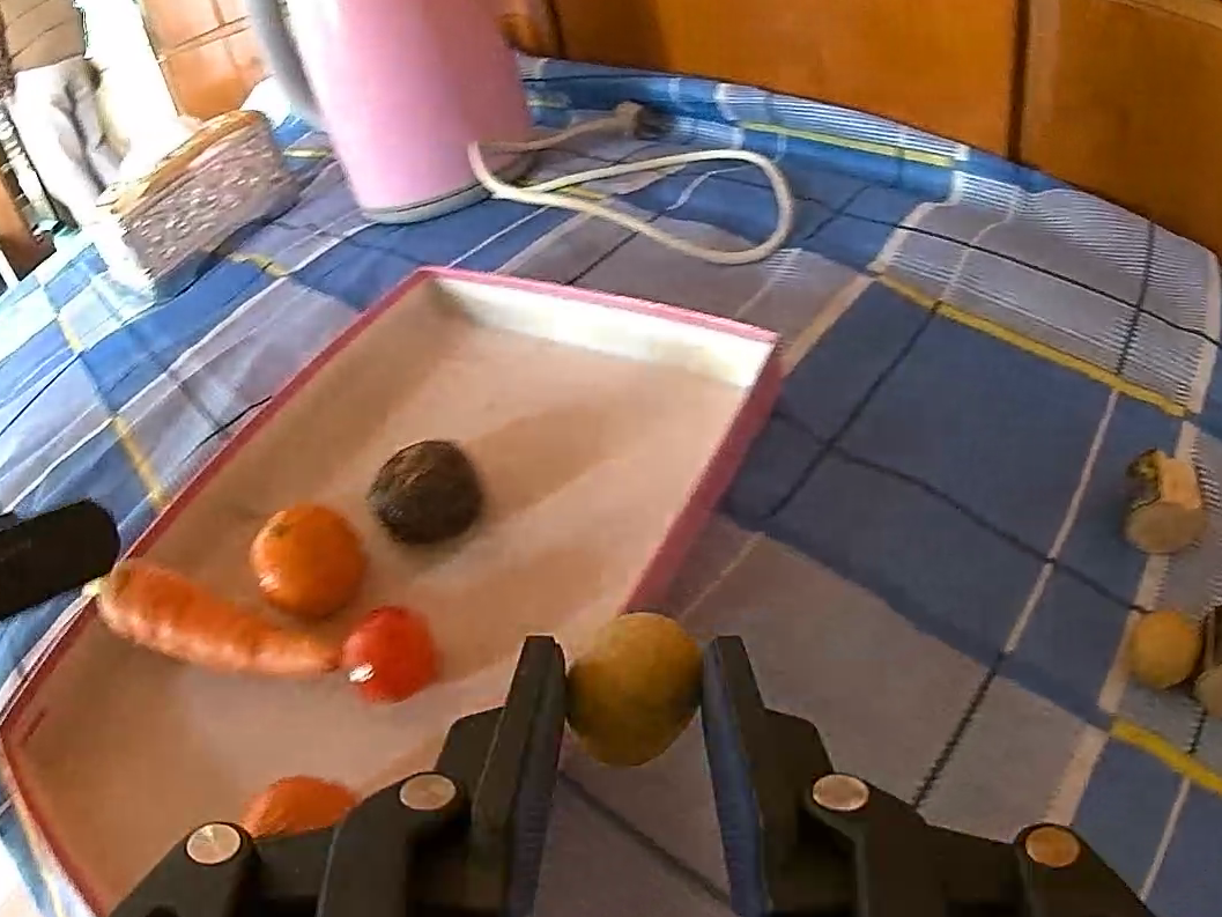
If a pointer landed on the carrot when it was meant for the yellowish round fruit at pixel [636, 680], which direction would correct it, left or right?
Right

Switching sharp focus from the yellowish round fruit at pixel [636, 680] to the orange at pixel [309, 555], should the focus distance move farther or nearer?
Farther

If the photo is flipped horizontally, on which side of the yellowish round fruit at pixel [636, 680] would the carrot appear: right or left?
Right

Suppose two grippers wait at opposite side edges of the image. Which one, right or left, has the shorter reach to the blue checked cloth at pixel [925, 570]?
Right

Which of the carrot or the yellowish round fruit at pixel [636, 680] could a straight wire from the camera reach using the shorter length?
The yellowish round fruit

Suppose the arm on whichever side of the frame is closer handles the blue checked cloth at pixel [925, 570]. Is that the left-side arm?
No

